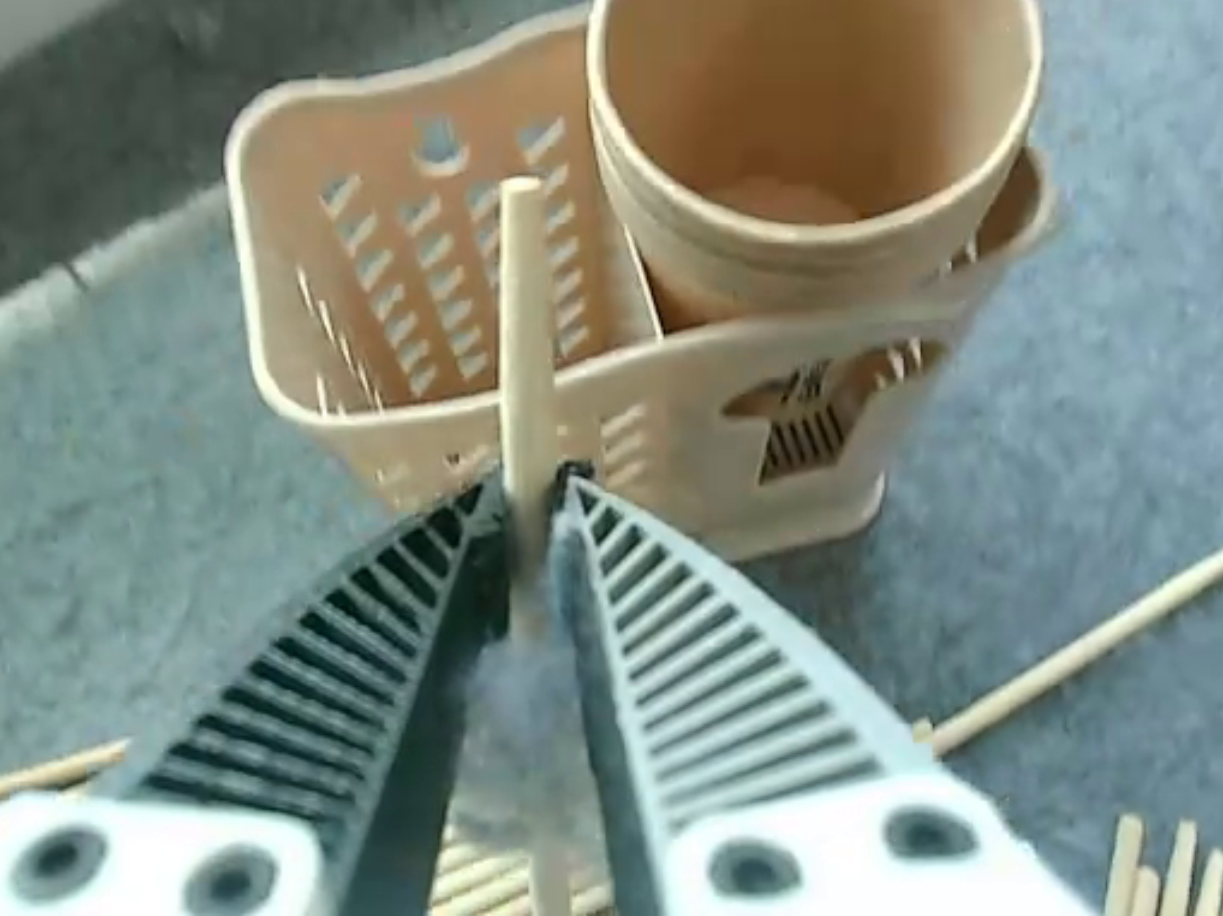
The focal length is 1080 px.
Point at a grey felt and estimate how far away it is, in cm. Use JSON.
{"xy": [32, 532], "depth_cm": 35.4}
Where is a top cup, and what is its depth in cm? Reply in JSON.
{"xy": [818, 49], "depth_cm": 22.2}
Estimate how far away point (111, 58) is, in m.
0.442
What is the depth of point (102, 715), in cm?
32.5
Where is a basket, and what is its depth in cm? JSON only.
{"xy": [753, 433], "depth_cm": 24.0}
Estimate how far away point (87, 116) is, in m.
0.430
